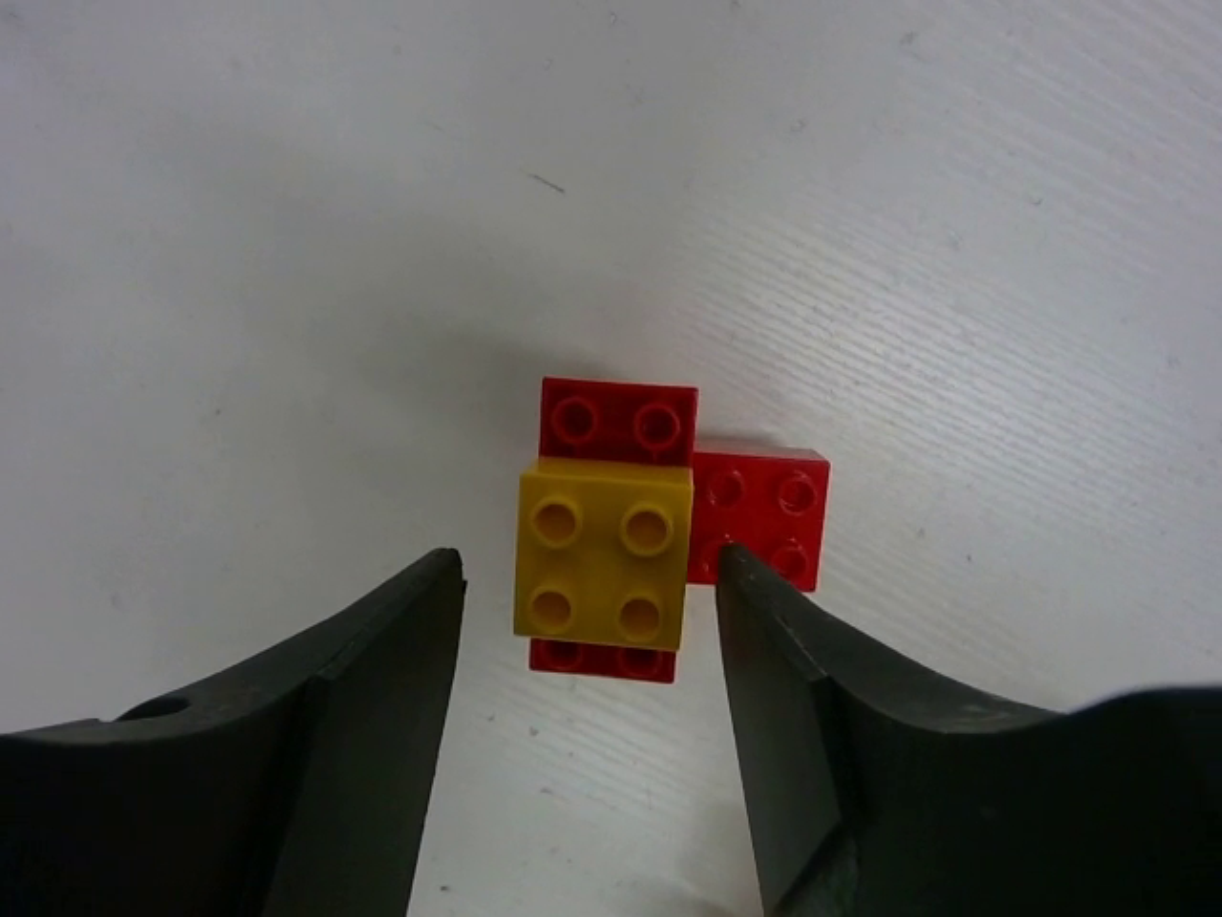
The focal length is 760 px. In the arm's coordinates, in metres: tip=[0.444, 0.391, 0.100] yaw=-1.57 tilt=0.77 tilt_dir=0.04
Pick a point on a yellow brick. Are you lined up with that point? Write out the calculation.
Yellow brick: pixel (604, 526)
Where the gripper would land if lowered vertically: (588, 561)
Offset right in the picture ≈ 0.004 m
Offset up in the picture ≈ 0.009 m
Picture right, in the arm's axes = (cos(yaw), sin(yaw)) = (cos(-1.57), sin(-1.57)) = (0.001, -1.000)
Picture up, in the arm's axes = (-sin(yaw), cos(yaw)) = (1.000, 0.001)
Move = offset right × picture right + offset up × picture up = 0.004 × (0.001, -1.000) + 0.009 × (1.000, 0.001) = (0.009, -0.004) m
Goal = tip + move = (0.444, 0.391) + (0.009, -0.004) = (0.453, 0.387) m
Distance to move = √(0.009² + (-0.004)²) = 0.010 m
Lined up (within 0.02 m)? 0.010 < 0.02, so yes
